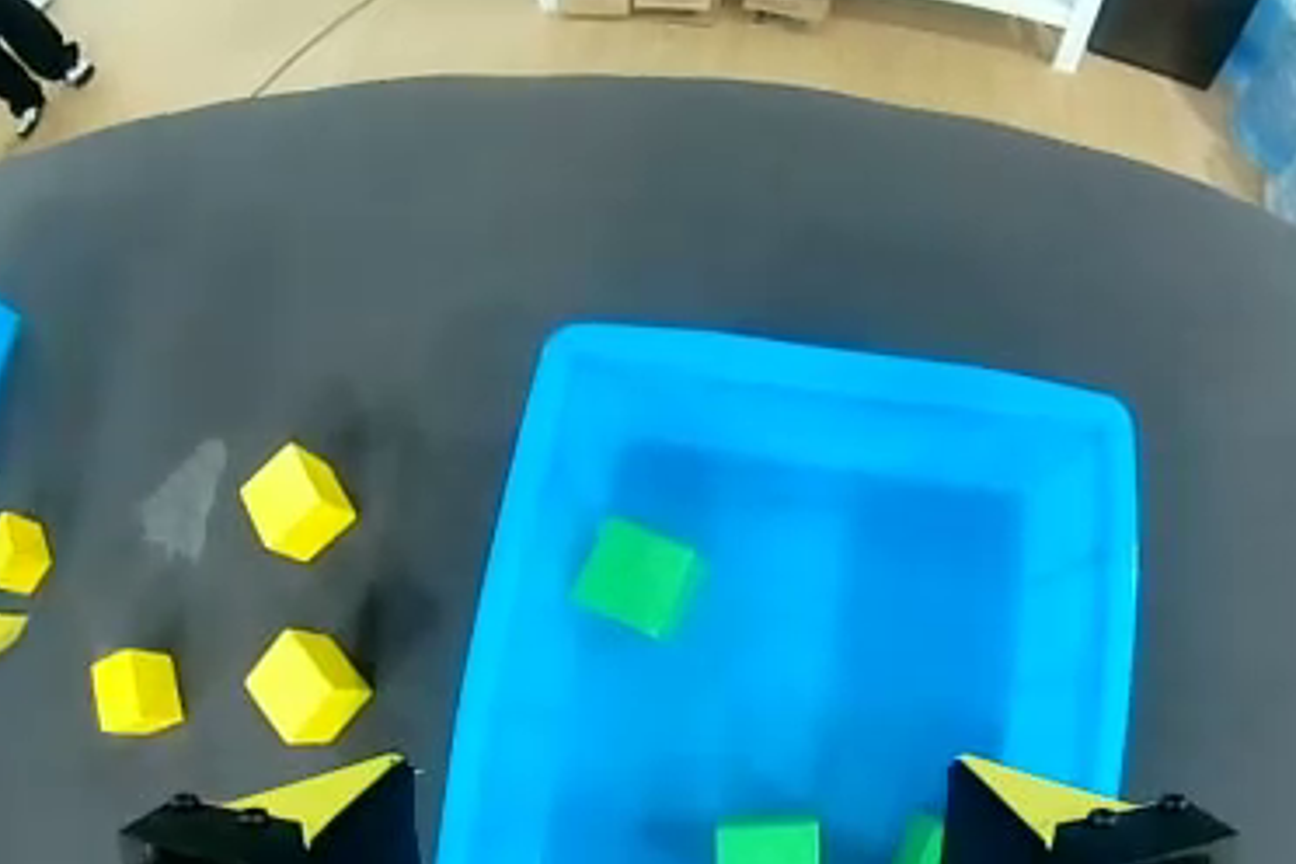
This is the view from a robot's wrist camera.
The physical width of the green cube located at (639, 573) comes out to 3 centimeters.
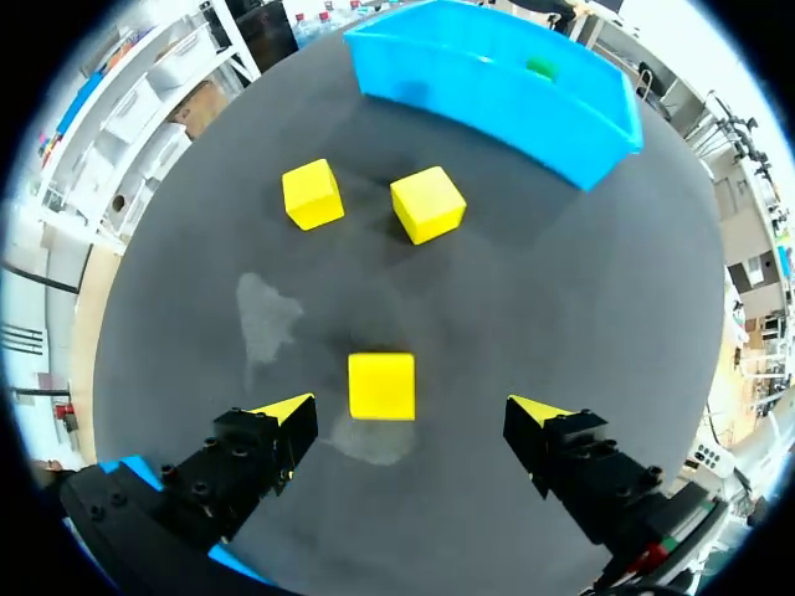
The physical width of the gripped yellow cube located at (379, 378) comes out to 3 centimeters.
